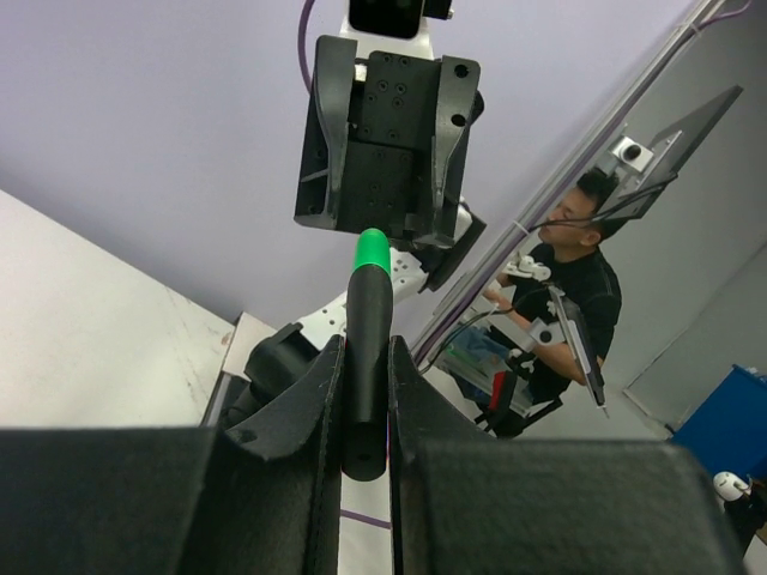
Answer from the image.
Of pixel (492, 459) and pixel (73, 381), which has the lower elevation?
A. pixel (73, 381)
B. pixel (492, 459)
A. pixel (73, 381)

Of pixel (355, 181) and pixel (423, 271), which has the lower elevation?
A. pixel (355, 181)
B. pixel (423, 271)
B. pixel (423, 271)

